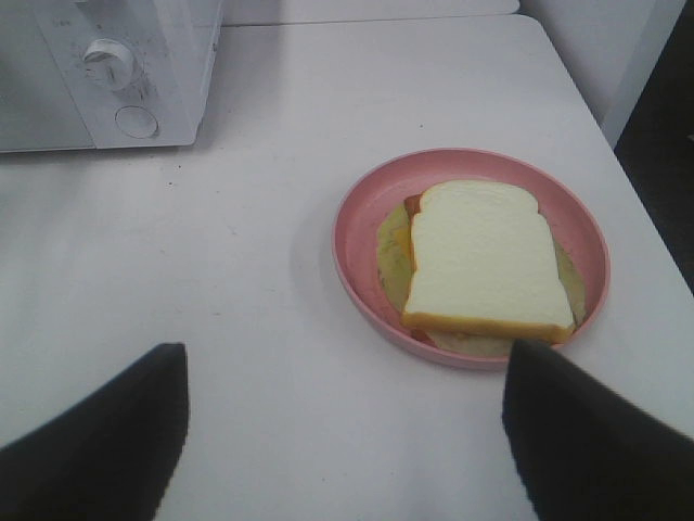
* **Euclidean distance to the pink plate seen at (358, 233) from fingertips:** 334 mm.
